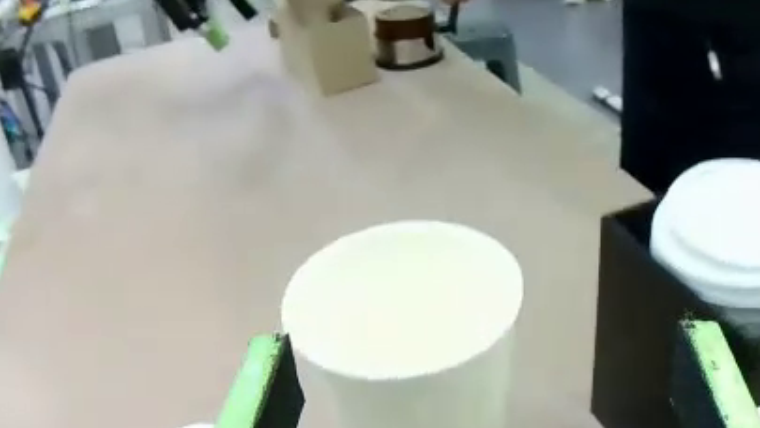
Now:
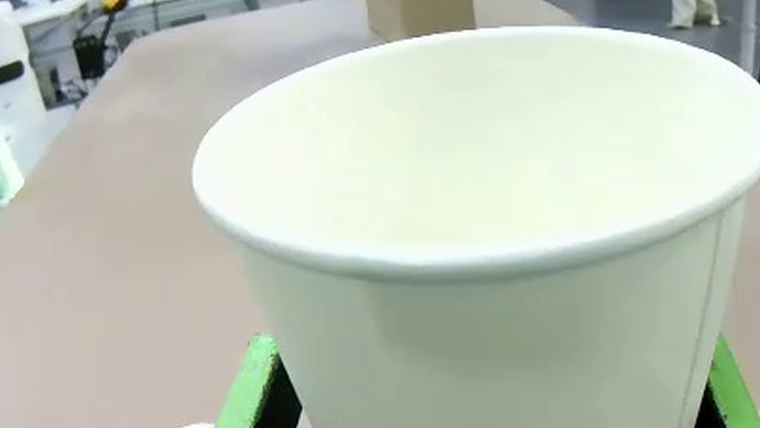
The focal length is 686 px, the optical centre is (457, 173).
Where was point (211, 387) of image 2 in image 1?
[217, 394]
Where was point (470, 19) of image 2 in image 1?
[372, 64]
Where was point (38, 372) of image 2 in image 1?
[83, 396]
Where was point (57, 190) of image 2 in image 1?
[46, 240]
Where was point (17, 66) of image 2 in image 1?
out of view
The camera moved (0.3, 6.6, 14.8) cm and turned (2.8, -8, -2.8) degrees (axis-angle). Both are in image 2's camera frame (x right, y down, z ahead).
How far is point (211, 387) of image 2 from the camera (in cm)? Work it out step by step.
Match in image 1: (217, 394)
Lens distortion: too large to triangulate
Depth: about 28.6 cm
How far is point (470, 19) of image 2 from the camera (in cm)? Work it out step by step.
Match in image 1: (372, 64)
Lens distortion: small
Corrected for the turn = (372, 64) rotated by (-2.8, 8, 2.8) degrees = (473, 97)
Shift in y = 97 - 19 = 78 px
Pixels from centre = 97 - 173 = -76 px
Depth = (focal length * move down - pixels from centre * move ahead) / shift = (686 * 6.6 - (-76) * 14.8) / 78 = (4527.6 - (-1124.8)) / 78 = 5652.4 / 78 = 72.5 cm
